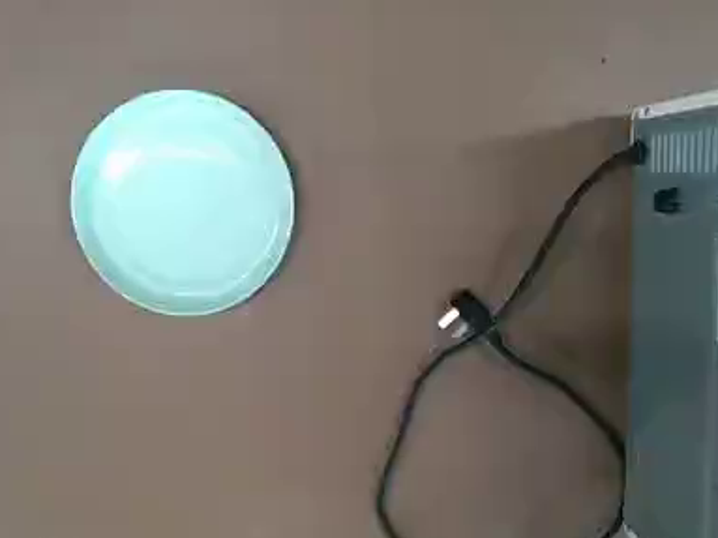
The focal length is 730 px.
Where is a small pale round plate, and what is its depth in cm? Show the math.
Position in the image: (182, 184)
Opposite edges: (182, 90), (182, 315)
Apparent size = 315 − 90 = 225 px
Physical size ≈ 18.7 cm
Distance from the camera = focal length × physical size / apparent size = 730 × 18.7 / 225 = 60.7 cm
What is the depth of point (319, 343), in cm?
64.1
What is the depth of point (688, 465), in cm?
51.7
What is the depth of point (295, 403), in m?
0.653
